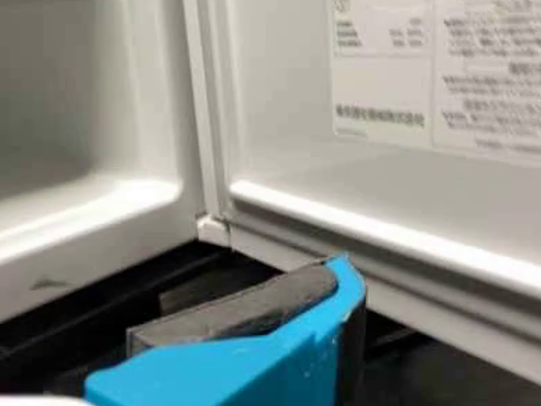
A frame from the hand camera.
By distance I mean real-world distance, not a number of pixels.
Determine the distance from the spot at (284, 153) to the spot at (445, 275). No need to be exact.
11 cm
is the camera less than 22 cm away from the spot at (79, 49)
no
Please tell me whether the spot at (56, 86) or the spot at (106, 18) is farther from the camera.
the spot at (56, 86)
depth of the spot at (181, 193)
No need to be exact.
41 cm
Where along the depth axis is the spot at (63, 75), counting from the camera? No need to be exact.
46 cm
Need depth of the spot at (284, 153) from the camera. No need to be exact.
33 cm
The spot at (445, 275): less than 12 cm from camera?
no
